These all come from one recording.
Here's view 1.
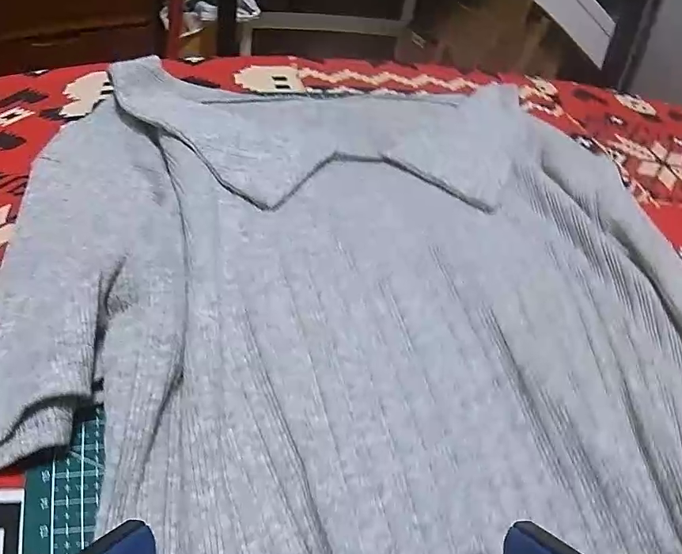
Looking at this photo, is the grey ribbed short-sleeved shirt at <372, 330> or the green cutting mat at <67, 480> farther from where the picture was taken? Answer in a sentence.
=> Checking the grey ribbed short-sleeved shirt at <372, 330> against the green cutting mat at <67, 480>, the farther from the camera turns out to be the grey ribbed short-sleeved shirt.
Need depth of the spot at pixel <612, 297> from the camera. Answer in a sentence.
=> The camera's distance to the spot at pixel <612, 297> comes out to 27.6 cm.
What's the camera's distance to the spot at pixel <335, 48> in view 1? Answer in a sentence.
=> The camera sees the spot at pixel <335, 48> in view 1 at a depth of 157.2 cm.
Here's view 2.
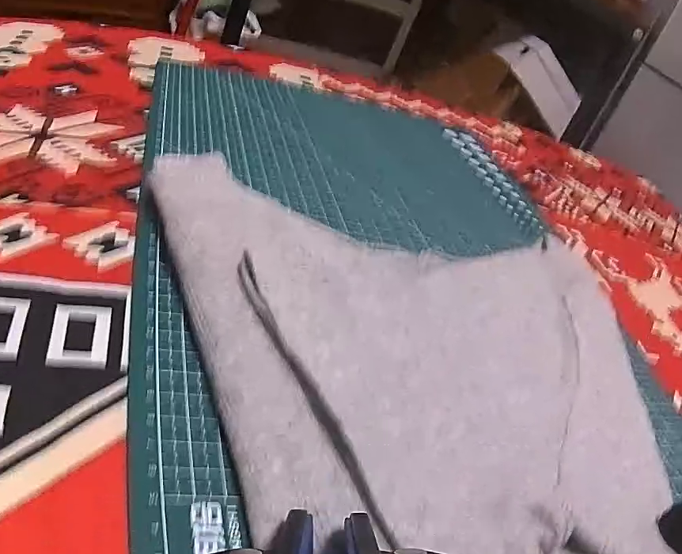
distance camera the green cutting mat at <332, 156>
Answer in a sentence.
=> The green cutting mat at <332, 156> lies at roughly 40.5 cm from the camera.
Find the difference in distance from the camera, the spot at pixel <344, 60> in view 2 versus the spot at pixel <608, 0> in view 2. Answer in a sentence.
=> How much farther the spot at pixel <344, 60> in view 2 is than the spot at pixel <608, 0> in view 2 from the camera: 37.3 cm.
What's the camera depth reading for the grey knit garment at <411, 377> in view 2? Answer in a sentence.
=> The grey knit garment at <411, 377> in view 2 lies at roughly 22.2 cm from the camera.
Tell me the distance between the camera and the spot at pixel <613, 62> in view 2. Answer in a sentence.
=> The spot at pixel <613, 62> in view 2 appears at a camera distance of 138.8 cm.
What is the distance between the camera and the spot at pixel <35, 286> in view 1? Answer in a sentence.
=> Judging by eye, the spot at pixel <35, 286> in view 1 is 23.1 cm from the camera.
